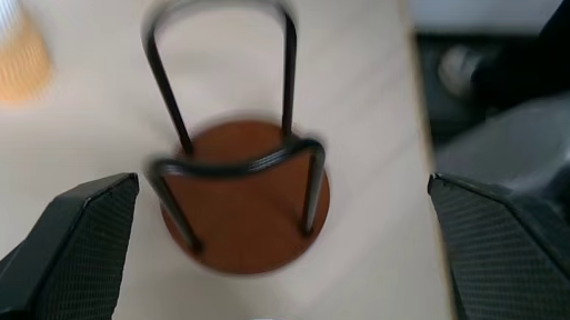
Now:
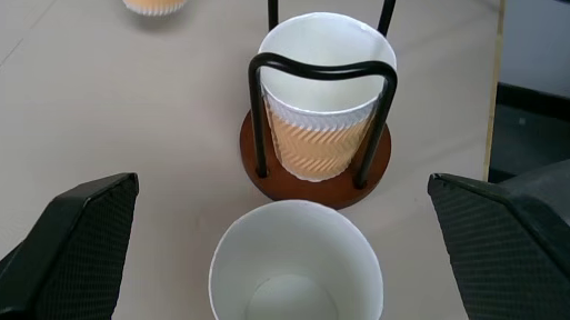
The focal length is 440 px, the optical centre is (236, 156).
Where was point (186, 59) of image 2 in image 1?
[75, 124]
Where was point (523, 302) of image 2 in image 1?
on the gripper
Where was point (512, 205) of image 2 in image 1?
on the gripper
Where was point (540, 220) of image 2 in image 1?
on the gripper
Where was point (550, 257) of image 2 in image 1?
on the gripper
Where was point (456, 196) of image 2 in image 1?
on the gripper
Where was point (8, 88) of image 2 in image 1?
out of view
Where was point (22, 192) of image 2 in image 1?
out of view
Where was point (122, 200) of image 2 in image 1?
on the gripper
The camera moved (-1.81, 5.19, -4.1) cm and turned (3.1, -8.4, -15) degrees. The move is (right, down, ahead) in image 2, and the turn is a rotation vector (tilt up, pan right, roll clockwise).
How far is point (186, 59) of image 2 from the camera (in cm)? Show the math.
In image 1: (75, 124)
Lens distortion: small
Corrected for the turn = (75, 124) rotated by (-3.1, 8.4, 15) degrees = (155, 118)
Shift in y = 118 - 59 = 59 px
Pixels from centre = 118 - 156 = -38 px
Depth = (focal length * move down - pixels from centre * move ahead) / shift = (440 * 5.19 - (-38) * (-4.1)) / 59 = (2283.6 - 155.8) / 59 = 2127.8 / 59 = 36.1 cm
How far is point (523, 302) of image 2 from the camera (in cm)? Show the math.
In image 1: it moves with the camera, so can't triangulate
Depth ≈ 7.0 cm
